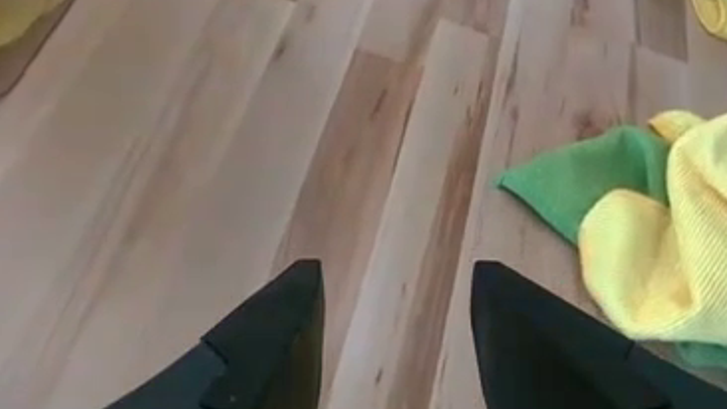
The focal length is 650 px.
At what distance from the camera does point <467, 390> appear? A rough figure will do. 30 cm.
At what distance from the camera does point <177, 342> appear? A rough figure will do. 28 cm.
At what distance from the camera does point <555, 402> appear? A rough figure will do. 7 cm.
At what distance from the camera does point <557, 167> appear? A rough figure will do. 36 cm.
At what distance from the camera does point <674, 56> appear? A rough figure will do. 45 cm.
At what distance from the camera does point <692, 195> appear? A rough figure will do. 32 cm.
